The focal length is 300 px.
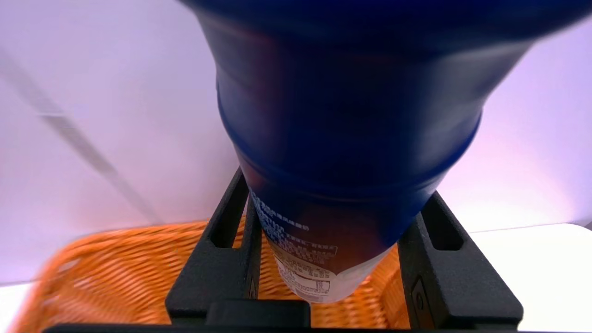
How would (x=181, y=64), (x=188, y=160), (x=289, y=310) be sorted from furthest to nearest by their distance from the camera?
(x=188, y=160) > (x=181, y=64) > (x=289, y=310)

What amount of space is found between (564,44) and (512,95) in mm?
31

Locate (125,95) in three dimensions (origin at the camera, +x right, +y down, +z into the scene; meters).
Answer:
(-0.086, -0.036, 0.148)

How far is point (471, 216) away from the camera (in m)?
0.28

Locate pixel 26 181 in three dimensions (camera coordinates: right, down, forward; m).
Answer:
(-0.177, 0.008, 0.194)

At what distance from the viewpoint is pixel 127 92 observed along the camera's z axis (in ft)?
0.48

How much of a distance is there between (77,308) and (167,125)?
0.18 meters

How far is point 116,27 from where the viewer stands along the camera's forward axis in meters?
0.12

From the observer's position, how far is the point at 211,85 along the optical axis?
14.7cm

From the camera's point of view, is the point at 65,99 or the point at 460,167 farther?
the point at 460,167

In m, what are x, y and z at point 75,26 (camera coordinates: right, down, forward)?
(-0.090, -0.057, 0.120)

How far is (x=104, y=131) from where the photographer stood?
16.5cm

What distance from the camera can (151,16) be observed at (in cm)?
12.0

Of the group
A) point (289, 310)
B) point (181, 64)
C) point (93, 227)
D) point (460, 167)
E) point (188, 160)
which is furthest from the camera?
point (93, 227)

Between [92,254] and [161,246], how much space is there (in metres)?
0.05

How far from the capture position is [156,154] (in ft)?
0.60

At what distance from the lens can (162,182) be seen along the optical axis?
0.20 m

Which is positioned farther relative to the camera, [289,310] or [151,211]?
[151,211]

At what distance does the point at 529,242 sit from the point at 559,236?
32 millimetres

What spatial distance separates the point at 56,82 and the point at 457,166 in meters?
0.25

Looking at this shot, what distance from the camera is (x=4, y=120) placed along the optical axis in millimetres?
154

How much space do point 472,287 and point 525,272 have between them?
28.4cm

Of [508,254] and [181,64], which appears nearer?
[181,64]
